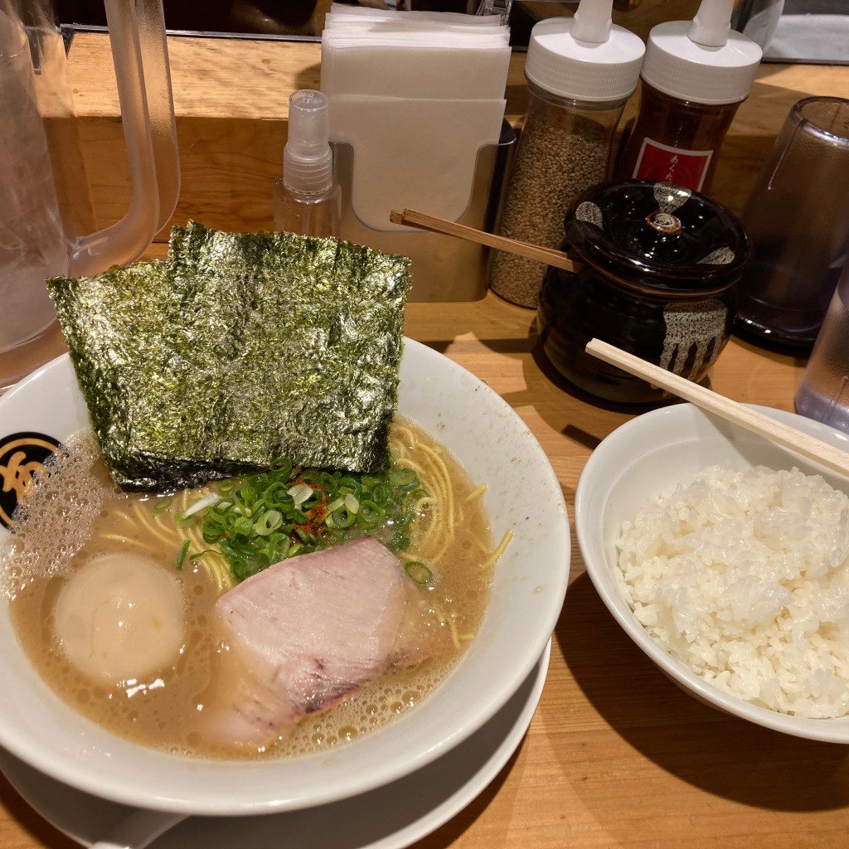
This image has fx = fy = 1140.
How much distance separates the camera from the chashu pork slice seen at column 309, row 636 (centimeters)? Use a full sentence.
Seen from the camera, the chashu pork slice seen at column 309, row 636 lies at a depth of 45.2cm.
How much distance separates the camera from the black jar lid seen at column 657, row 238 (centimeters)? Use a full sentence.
Seen from the camera, the black jar lid seen at column 657, row 238 lies at a depth of 55.1cm.
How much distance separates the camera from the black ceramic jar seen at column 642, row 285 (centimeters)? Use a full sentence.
Seen from the camera, the black ceramic jar seen at column 642, row 285 lies at a depth of 53.2cm.
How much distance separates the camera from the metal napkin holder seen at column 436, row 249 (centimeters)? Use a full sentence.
Seen from the camera, the metal napkin holder seen at column 436, row 249 lies at a depth of 61.8cm.
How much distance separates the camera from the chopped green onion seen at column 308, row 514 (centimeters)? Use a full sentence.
Seen from the camera, the chopped green onion seen at column 308, row 514 lies at a depth of 49.7cm.
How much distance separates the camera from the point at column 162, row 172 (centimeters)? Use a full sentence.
Seen from the camera, the point at column 162, row 172 lies at a depth of 53.5cm.
